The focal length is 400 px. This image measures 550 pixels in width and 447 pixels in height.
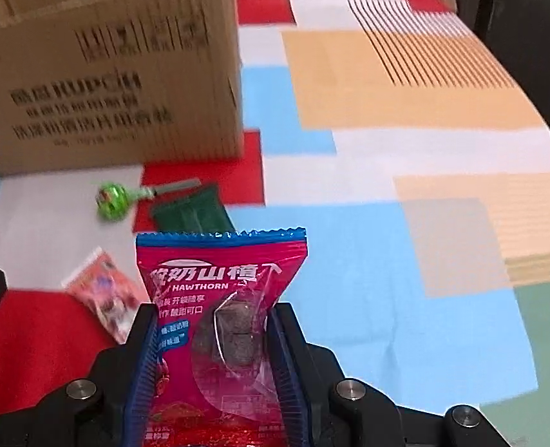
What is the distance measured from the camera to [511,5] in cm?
138.8

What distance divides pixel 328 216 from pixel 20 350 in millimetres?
233

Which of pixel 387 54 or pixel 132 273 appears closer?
pixel 132 273

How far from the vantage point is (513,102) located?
364 millimetres

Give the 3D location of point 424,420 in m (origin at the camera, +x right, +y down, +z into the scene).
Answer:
(0.034, 0.043, 0.076)

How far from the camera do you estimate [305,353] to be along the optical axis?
0.307 feet

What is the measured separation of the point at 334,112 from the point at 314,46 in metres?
0.126

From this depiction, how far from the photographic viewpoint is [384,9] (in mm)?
490

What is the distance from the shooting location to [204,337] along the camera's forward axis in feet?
0.354

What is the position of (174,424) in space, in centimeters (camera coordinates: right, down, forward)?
(-2.6, 5.6, 9.8)

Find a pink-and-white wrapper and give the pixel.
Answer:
(106, 296)

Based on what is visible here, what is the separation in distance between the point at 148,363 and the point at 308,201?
0.209 meters

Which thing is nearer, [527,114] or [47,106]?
[47,106]

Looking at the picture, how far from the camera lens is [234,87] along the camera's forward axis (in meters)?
0.253

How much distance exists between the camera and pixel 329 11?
481 mm

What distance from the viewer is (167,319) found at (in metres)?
0.109

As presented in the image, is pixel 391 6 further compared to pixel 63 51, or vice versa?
pixel 391 6

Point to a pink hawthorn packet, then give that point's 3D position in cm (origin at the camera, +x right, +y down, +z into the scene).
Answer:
[223, 332], at (-1.4, 3.1, 10.9)

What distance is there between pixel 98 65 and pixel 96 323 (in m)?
0.167
